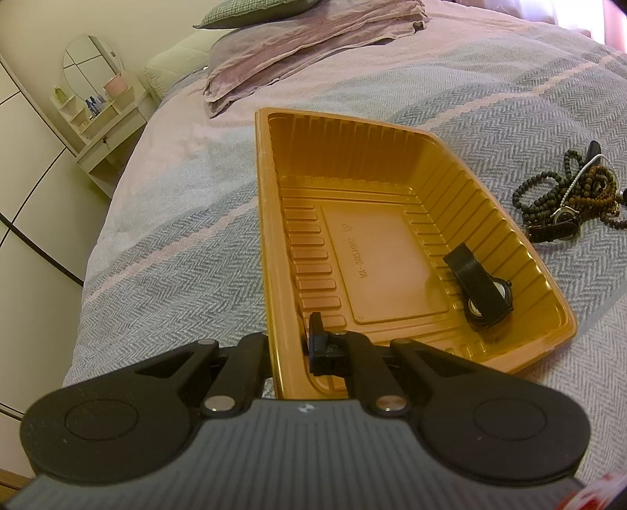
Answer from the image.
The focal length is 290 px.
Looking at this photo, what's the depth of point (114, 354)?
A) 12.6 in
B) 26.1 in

A

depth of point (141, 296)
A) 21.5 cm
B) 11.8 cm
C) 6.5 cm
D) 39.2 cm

D

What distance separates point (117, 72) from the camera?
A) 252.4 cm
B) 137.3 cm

B

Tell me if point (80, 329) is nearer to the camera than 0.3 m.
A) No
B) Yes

A

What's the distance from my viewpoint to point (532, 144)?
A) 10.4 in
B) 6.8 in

A

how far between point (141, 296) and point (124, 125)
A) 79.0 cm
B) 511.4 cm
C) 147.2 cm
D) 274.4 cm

C

